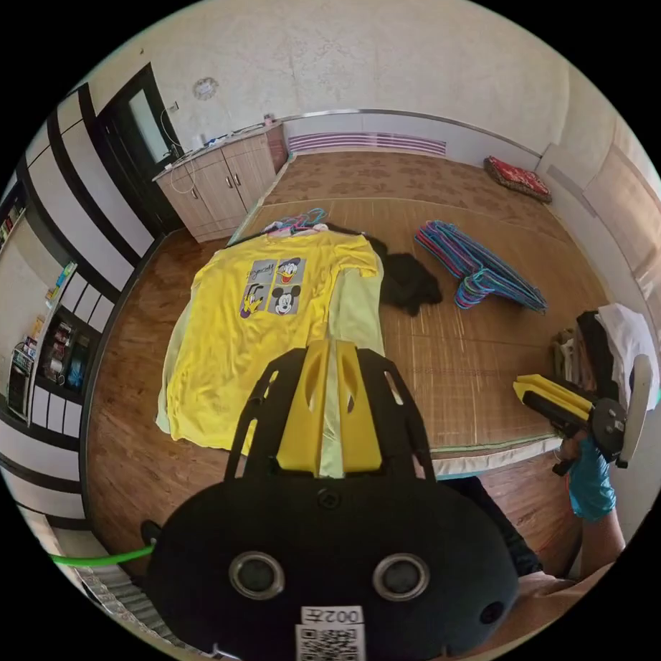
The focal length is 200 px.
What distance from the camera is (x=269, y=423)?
0.071 m

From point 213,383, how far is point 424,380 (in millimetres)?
548

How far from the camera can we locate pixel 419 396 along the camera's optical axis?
1.481 feet

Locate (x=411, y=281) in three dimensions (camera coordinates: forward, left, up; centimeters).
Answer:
(53.6, -22.7, 14.0)

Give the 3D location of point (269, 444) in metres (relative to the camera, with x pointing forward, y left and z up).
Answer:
(0.063, 0.022, -0.040)

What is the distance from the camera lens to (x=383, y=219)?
80.8cm

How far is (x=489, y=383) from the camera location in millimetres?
438

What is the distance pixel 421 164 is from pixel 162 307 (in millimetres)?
2618

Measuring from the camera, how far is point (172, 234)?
2.337 meters

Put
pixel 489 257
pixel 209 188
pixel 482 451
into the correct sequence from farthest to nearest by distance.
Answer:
pixel 209 188
pixel 489 257
pixel 482 451

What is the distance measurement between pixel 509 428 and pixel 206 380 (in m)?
0.826

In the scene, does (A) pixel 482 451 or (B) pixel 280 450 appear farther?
(A) pixel 482 451

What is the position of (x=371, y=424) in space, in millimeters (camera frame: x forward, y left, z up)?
(71, -15, -36)

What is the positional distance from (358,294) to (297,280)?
199 mm

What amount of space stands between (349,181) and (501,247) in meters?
0.933

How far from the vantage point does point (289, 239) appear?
66.8cm

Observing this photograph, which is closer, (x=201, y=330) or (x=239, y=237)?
(x=201, y=330)

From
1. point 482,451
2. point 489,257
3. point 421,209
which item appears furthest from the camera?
point 421,209

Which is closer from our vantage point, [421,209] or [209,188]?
[421,209]

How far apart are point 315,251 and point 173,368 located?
1.841 feet

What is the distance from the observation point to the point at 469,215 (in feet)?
2.656

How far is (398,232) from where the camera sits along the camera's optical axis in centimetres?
75.3

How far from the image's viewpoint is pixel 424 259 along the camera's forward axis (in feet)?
2.192
